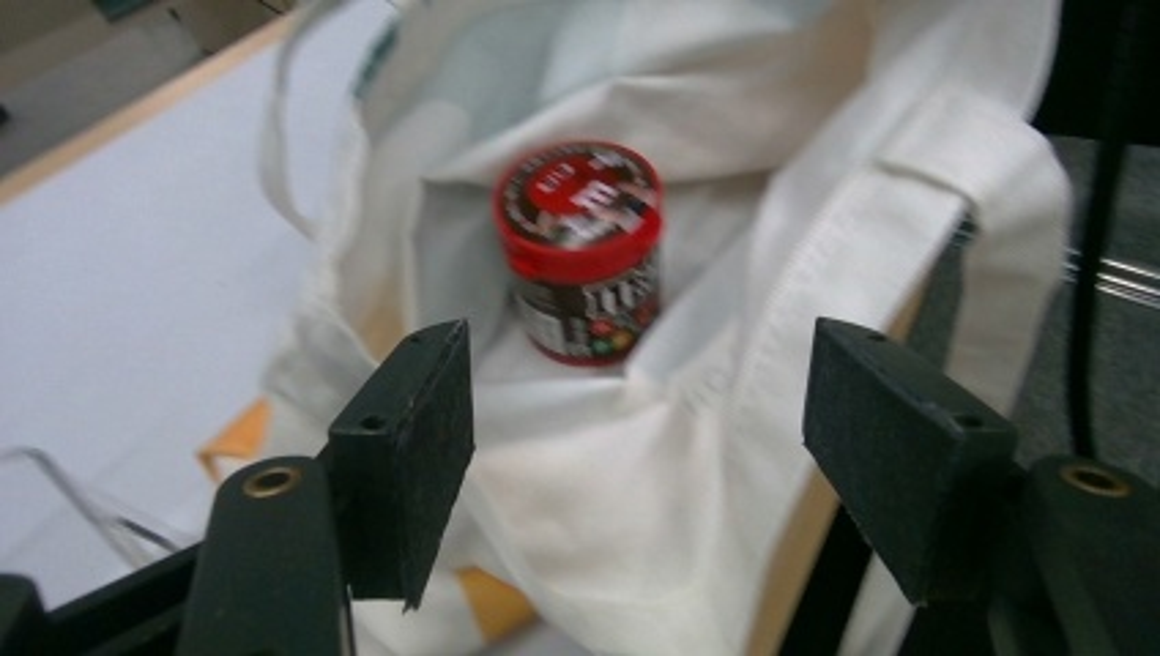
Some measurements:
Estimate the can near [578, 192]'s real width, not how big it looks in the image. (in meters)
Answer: approximately 0.056 m
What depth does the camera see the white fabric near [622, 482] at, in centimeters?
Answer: approximately 19.3 cm
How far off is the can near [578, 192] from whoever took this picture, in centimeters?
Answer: approximately 22.0 cm
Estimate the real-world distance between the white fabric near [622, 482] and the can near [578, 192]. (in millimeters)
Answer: approximately 105 mm
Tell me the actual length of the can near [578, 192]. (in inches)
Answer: approximately 3.5 in
